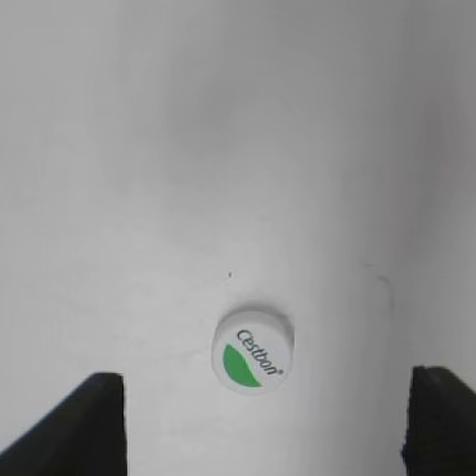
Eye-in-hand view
Distance from the fingertips to the white cap at column 252, row 350: 0.108 m.
